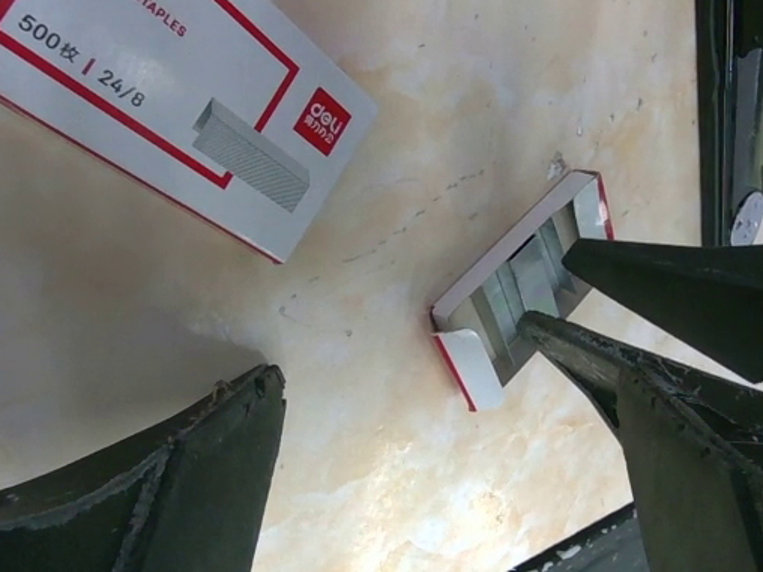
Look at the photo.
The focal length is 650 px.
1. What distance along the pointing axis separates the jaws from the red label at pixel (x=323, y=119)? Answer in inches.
1 in ahead.
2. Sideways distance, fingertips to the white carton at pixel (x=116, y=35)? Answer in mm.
Close to 50 mm left.
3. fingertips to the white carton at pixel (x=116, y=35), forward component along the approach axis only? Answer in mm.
That'd be 11 mm.
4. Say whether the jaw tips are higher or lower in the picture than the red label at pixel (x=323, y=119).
In the picture, the jaw tips appear lower than the red label at pixel (x=323, y=119).
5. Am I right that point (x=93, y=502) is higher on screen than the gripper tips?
No.
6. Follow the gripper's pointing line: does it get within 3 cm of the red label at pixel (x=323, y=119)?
No.
